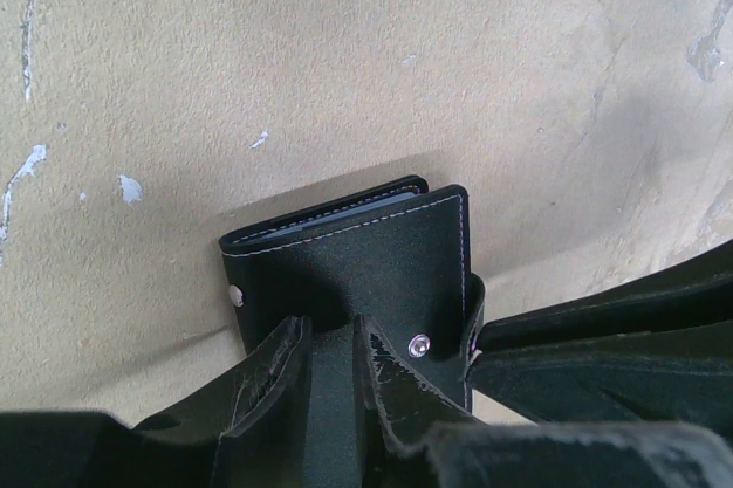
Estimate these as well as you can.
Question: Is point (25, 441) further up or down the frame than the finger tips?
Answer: down

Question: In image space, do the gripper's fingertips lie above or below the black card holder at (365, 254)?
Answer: below

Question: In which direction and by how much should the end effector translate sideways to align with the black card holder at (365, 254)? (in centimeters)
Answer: 1.0 centimeters to the right

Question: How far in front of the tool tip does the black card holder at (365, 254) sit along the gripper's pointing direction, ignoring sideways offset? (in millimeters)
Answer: about 20 millimeters

